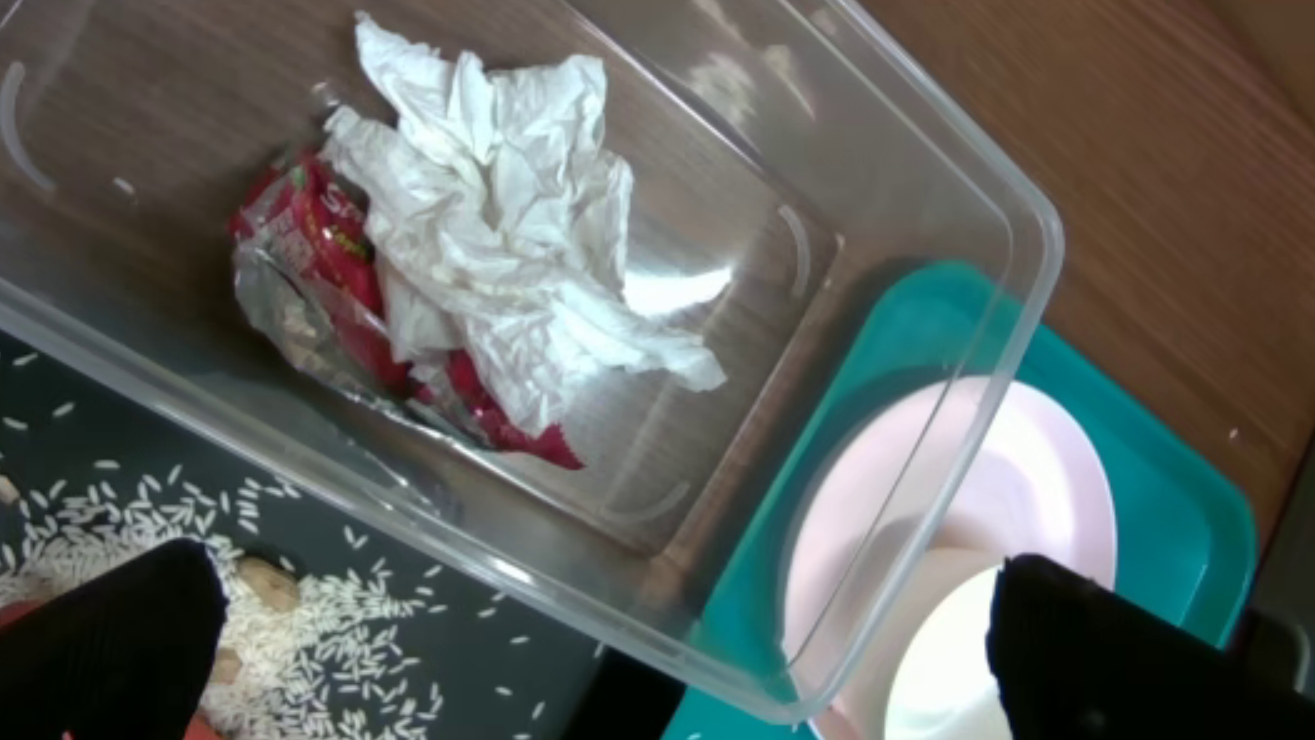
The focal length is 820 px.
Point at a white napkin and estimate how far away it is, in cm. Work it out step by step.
Location: (496, 186)
Opposite edges: (381, 256), (628, 168)
Size in the image = √((628 − 381)² + (256 − 168)²) = 262 px
Actual size ≈ 8.6 cm
Depth = focal length × actual size / size in the image = 820 × 8.6 / 262 = 26.9 cm
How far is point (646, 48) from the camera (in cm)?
31.3
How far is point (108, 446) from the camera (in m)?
0.26
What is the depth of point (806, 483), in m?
0.35
